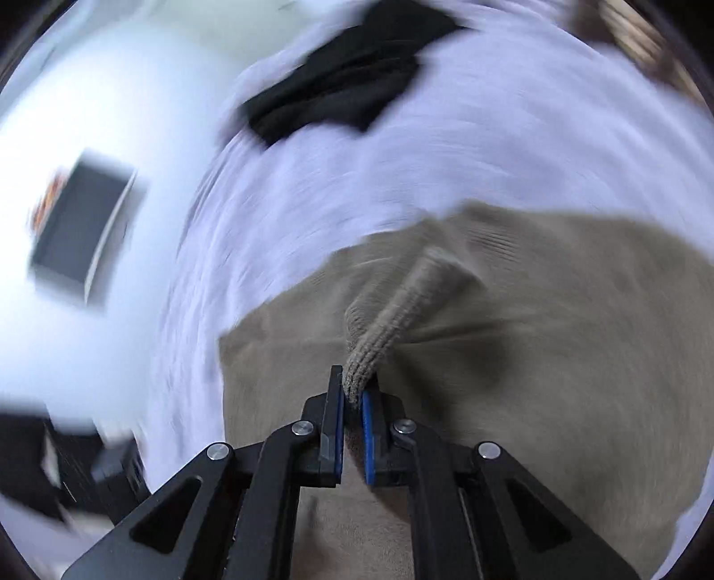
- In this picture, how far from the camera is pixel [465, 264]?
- 6.6 in.
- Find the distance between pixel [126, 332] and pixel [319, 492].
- 57.2 in.
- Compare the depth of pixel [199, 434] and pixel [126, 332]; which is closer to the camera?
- Pixel [199, 434].
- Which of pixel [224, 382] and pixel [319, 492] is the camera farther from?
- Pixel [224, 382].
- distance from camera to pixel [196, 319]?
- 16.6 in.
